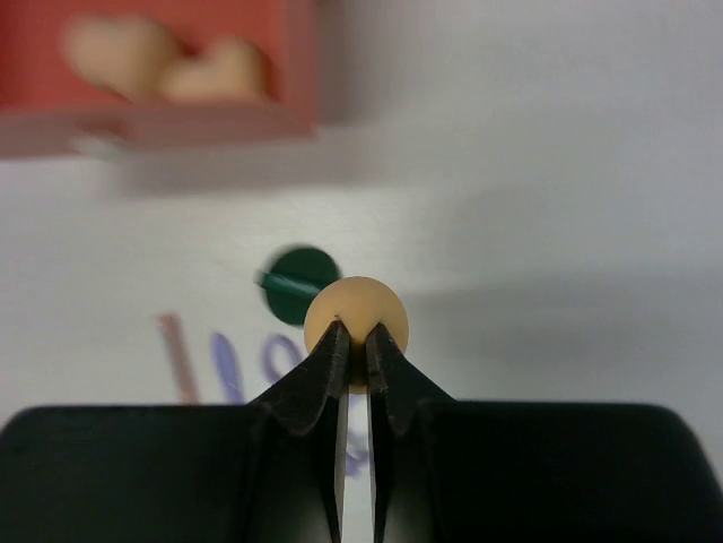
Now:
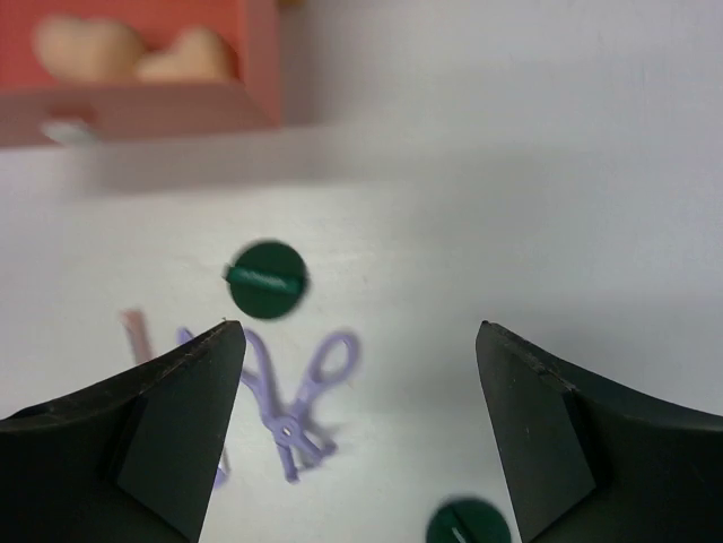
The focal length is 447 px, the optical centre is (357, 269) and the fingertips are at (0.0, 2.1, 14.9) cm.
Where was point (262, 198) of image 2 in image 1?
[295, 201]
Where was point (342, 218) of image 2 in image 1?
[376, 222]
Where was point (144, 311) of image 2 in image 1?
[178, 316]
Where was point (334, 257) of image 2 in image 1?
[367, 260]
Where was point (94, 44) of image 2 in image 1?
[127, 48]
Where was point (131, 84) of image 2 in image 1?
[162, 105]
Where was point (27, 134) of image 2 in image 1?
[57, 147]
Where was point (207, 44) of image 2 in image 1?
[241, 59]
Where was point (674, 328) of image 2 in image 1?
out of view
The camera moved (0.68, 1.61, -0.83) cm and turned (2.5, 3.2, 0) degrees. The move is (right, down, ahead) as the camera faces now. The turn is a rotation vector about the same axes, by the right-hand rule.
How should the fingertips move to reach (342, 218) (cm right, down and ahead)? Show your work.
Match in image 1: (376, 222)
Lens distortion: small
Corrected for the turn = (376, 222) rotated by (-2.5, -3.2, 0) degrees = (351, 242)
Disparity in y = 242 − 218 = 24 px
Pixels from centre = 242 − 269 = -27 px
Depth = (focal length × move down − pixels from centre × move ahead) / disparity = (447 × 1.61 − (-27) × (-0.83)) / 24 = (719.67 − 22.41) / 24 = 697.26 / 24 = 29.1 cm
Right of the camera = (x − centre x) × depth / focal length = (342 − 357) × 29.1 / 447 = -1.0 cm
Down from the camera = (y − centre y) × depth / focal length = (218 − 269) × 29.1 / 447 = -3.3 cm
Offset = (right, down, depth) − fingertips = (-1.0, -3.3, 29.1) − (0.0, 2.1, 14.9) = (-1.0, -5.4, 14.2) cm
Between the fingers? no
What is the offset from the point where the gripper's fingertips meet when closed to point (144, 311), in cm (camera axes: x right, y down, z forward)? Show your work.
Match in image 1: (178, 316)
Lens distortion: small
Corrected for the turn = (178, 316) rotated by (-2.5, -3.2, 0) degrees = (147, 337)
Disparity in y = 337 − 311 = 26 px
Pixels from centre = 337 − 269 = 68 px
Depth = (focal length × move down − pixels from centre × move ahead) / disparity = (447 × 1.61 − 68 × (-0.83)) / 26 = (719.67 − (-56.44)) / 26 = 776.11 / 26 = 29.9 cm
Right of the camera ≈ -14.4 cm
Down from the camera ≈ 2.8 cm
Offset = (right, down, depth) − fingertips = (-14.4, 2.8, 29.9) − (0.0, 2.1, 14.9) = (-14.4, 0.7, 15.0) cm
Between the fingers? no
